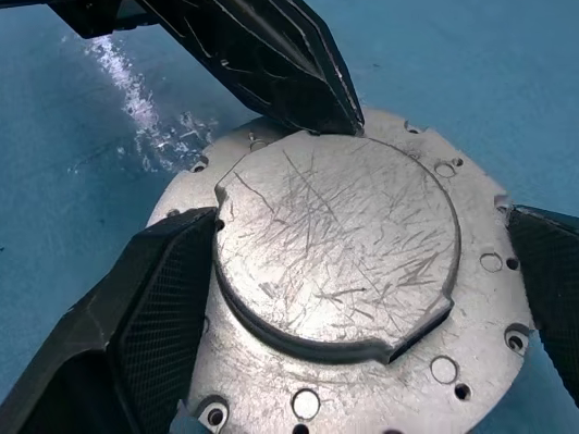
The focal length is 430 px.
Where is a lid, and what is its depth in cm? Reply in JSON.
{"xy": [337, 227], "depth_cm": 9.7}
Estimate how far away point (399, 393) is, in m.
0.08
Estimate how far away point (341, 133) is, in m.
0.12
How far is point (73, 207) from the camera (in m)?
0.18
